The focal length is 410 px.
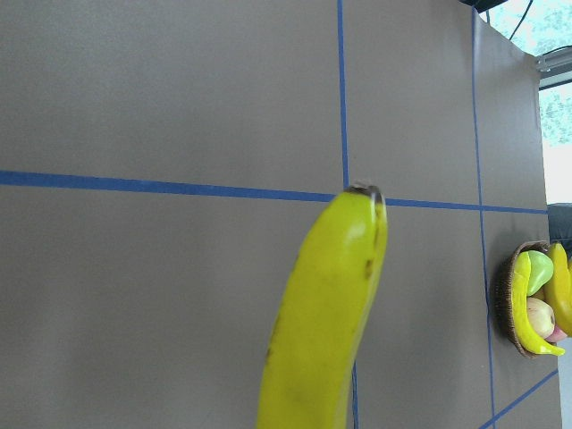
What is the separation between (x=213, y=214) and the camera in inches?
15.75

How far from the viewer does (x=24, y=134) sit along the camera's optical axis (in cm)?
29.9

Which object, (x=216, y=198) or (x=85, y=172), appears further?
(x=216, y=198)

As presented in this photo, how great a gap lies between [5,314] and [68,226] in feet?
0.237

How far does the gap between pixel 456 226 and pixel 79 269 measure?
61.9 centimetres

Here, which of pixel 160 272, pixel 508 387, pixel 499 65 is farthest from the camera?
pixel 499 65

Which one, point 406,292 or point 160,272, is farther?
point 406,292

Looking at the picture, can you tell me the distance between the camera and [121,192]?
1.125ft

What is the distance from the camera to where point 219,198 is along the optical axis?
0.406m

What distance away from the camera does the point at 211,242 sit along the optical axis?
15.64 inches

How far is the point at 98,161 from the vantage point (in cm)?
33.2

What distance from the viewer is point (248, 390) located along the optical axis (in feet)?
1.357

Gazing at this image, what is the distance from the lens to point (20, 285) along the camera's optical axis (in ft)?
0.953

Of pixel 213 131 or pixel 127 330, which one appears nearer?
pixel 127 330

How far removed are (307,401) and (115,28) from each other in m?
0.336

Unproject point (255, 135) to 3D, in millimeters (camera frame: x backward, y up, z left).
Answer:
(-441, 86, 33)

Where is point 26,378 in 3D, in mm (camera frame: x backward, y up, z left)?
(-289, -114, 182)

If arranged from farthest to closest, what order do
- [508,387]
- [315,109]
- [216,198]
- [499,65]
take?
1. [499,65]
2. [508,387]
3. [315,109]
4. [216,198]

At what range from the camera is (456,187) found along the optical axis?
742 mm

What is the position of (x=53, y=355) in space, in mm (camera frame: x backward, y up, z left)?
(-301, -101, 169)

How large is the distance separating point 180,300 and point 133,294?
0.144 ft

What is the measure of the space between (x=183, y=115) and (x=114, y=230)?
0.124 m

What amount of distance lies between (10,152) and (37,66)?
69 mm
